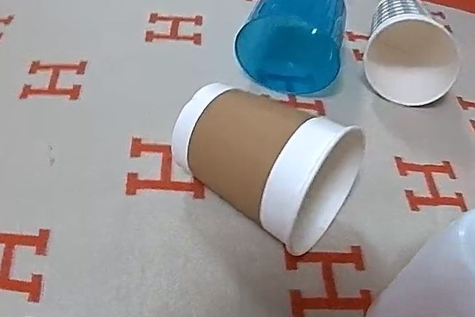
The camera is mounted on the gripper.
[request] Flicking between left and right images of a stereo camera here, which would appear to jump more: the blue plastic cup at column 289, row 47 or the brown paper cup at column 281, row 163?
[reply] the brown paper cup
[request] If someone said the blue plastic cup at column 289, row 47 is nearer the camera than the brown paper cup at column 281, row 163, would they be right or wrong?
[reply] wrong
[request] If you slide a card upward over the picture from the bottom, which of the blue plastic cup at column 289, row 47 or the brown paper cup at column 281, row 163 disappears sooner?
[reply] the brown paper cup
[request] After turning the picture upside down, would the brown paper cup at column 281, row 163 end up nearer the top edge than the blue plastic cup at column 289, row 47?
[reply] yes
